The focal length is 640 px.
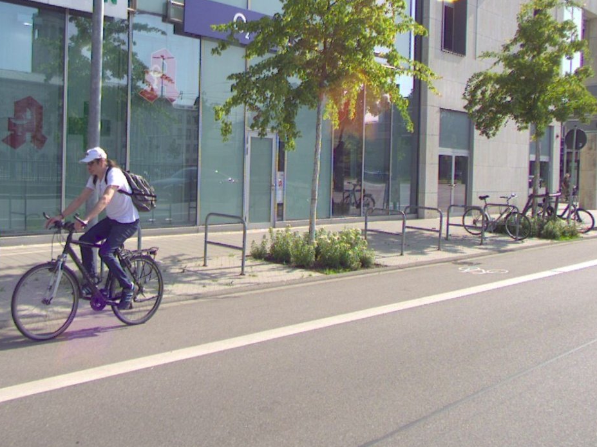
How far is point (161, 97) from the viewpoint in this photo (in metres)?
16.8

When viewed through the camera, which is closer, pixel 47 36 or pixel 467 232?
pixel 47 36

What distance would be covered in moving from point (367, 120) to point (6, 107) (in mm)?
14798

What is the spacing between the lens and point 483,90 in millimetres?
21029

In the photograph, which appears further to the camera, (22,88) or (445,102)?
(445,102)

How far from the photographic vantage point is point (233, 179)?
49.6 ft

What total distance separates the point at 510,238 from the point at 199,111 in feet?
27.5

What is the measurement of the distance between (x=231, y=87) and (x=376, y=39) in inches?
98.4

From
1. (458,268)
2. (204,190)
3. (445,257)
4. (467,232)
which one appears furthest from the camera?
(467,232)

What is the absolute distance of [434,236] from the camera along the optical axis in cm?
1666

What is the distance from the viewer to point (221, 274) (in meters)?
9.45

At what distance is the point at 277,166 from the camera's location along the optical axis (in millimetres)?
16276

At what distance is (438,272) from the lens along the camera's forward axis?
37.0 feet

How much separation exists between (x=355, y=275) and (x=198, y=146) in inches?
207

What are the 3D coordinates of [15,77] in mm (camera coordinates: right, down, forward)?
(-5099, -2538, 10743)

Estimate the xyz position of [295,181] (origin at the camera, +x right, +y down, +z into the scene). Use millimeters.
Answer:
(-125, -1060, 16915)

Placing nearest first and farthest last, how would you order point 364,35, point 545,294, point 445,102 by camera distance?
point 545,294 < point 364,35 < point 445,102

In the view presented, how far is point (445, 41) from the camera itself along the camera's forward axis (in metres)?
22.0

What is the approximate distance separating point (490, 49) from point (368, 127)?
532cm

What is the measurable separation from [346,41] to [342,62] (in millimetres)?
1508

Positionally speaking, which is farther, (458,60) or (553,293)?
(458,60)

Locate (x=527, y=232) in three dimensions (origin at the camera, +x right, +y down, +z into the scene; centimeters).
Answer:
(605, 17, 1903)

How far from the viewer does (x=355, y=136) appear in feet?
75.3
